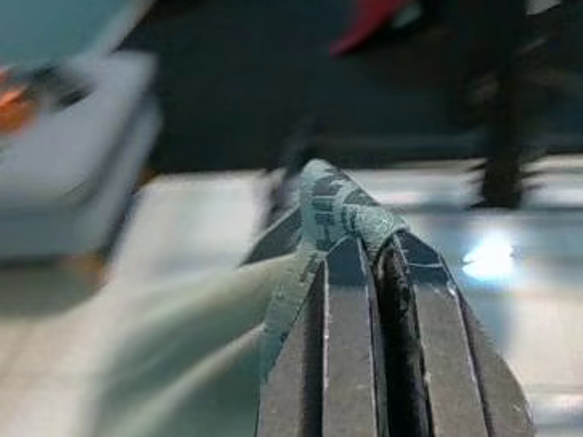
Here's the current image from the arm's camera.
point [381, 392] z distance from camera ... 75 mm
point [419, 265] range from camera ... 88 mm
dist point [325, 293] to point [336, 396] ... 16 mm
